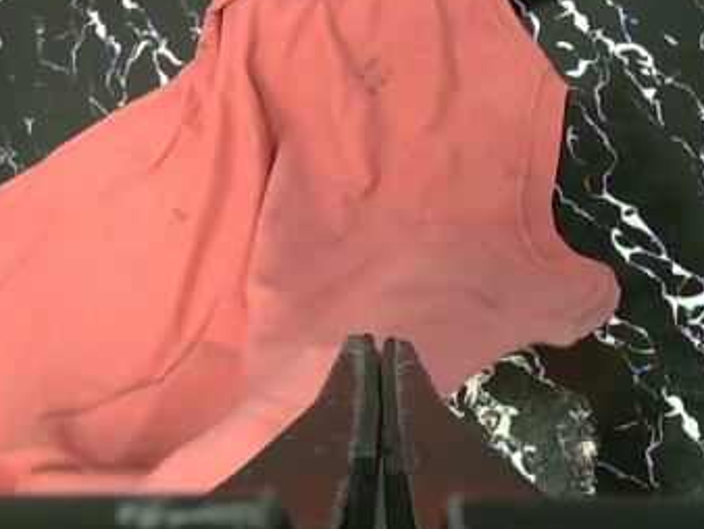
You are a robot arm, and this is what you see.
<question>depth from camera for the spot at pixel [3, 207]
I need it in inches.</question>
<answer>Roughly 27.4 inches from the viewpoint.</answer>
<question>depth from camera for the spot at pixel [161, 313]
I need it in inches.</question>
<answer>Roughly 24.5 inches from the viewpoint.</answer>
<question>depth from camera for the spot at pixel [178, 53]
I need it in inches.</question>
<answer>Roughly 26.3 inches from the viewpoint.</answer>
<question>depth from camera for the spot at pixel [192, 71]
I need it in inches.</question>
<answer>Roughly 25.7 inches from the viewpoint.</answer>
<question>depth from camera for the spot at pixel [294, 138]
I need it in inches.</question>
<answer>Roughly 23.3 inches from the viewpoint.</answer>
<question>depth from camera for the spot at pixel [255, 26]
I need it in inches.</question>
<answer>Roughly 23.5 inches from the viewpoint.</answer>
